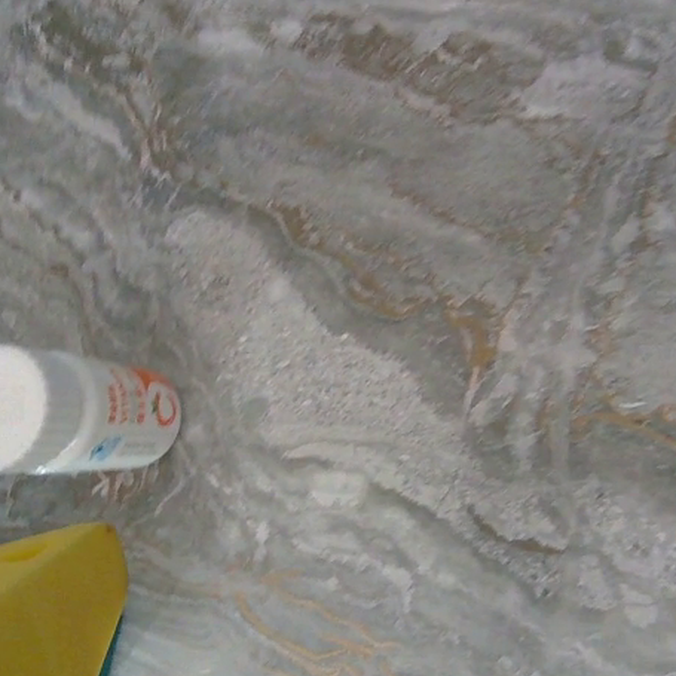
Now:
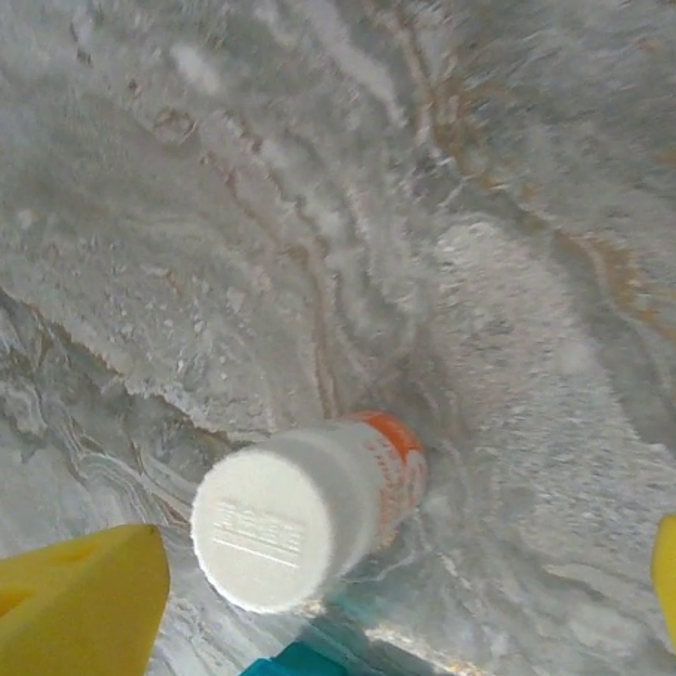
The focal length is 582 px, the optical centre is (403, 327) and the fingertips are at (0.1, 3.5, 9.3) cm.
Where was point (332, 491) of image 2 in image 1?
[51, 369]
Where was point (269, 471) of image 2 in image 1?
out of view
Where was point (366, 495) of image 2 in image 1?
[91, 385]
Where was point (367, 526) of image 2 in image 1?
[94, 406]
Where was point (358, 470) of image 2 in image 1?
[87, 371]
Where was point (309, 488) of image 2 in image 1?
[27, 363]
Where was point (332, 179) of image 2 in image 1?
[80, 207]
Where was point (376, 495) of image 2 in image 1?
[104, 388]
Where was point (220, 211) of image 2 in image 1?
out of view
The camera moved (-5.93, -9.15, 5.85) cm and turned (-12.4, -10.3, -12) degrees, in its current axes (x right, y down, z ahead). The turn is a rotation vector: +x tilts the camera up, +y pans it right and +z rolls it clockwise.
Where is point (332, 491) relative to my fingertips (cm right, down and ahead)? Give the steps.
Match in image 1: (51, 369)
Lens distortion: small
Corrected for the turn = (51, 369) rotated by (12.4, 10.3, 12) degrees = (187, 186)
Shift in y = 186 - 491 = -305 px
Pixels from centre = 186 - 327 = -141 px
Depth = (focal length · move down - pixels from centre · move ahead) / shift = (582 · (-9.15) - (-141) · 5.85) / (-305) = (-5325.3 - (-824.85)) / (-305) = -4500.45 / (-305) = 14.8 cm
Right of the camera = (x - centre x) · depth / focal length = (332 - 403) · 14.8 / 582 = -1.8 cm
Down from the camera = (y - centre y) · depth / focal length = (491 - 327) · 14.8 / 582 = 4.2 cm
Offset = (right, down, depth) - fingertips = (-1.8, 4.2, 14.8) - (0.1, 3.5, 9.3) = (-1.9, 0.7, 5.5) cm
Is that point where the fingertips would close? no
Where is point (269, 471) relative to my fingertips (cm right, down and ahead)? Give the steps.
Match in image 1: out of view, so can't triangulate
Depth ≈ 14.2 cm
Right of the camera = (x - centre x) · depth / focal length = (269 - 403) · 14.2 / 582 = -3.3 cm
Down from the camera = (y - centre y) · depth / focal length = (471 - 327) · 14.2 / 582 = 3.5 cm
Offset = (right, down, depth) - fingertips = (-3.3, 3.5, 14.2) - (0.1, 3.5, 9.3) = (-3.4, 0.0, 4.9) cm
Is that point where the fingertips would close? no
